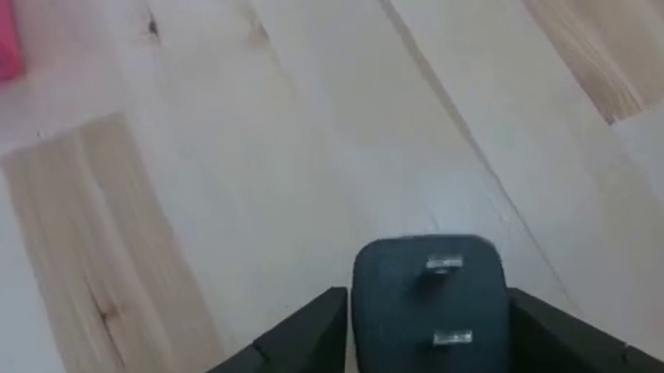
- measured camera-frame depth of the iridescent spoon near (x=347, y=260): no iridescent spoon in view
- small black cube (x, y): (x=431, y=315)
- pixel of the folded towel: not in the image
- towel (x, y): not in this picture
